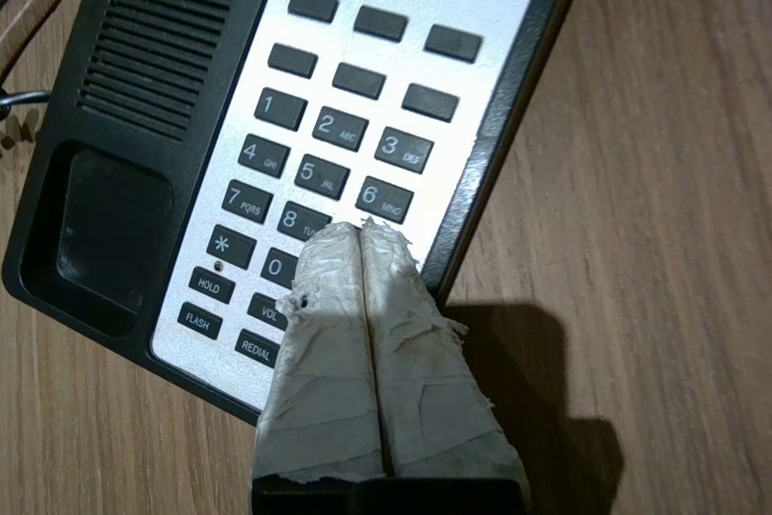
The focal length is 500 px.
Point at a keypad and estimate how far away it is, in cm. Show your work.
Pixel: (338, 129)
Edges: (316, 120), (362, 136)
Apparent size = √((362 − 316)² + (136 − 120)²) = 49 px
Actual size ≈ 1.4 cm
Distance = focal length × actual size ÷ apparent size = 500 × 1.4 ÷ 49 = 14.3 cm
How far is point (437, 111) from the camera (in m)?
0.134
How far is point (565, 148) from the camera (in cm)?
17.0
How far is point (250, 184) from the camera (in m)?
0.150
